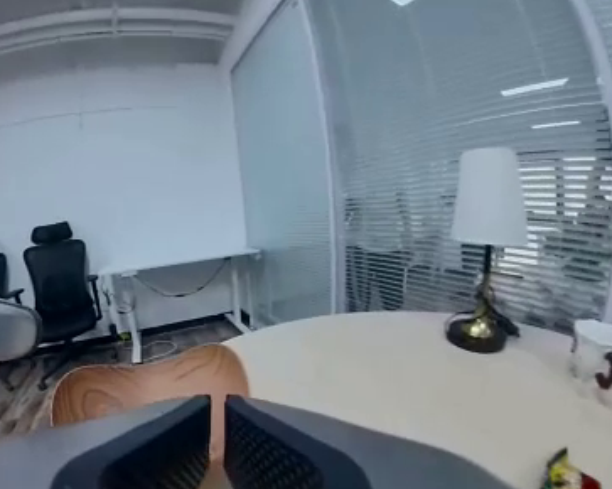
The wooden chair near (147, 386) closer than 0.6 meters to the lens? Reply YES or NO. YES.
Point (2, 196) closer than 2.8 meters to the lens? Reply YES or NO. YES.
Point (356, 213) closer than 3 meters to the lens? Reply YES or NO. YES.
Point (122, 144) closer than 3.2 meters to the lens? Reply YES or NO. YES.
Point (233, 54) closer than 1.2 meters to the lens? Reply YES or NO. NO.
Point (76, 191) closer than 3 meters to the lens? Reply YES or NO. YES.
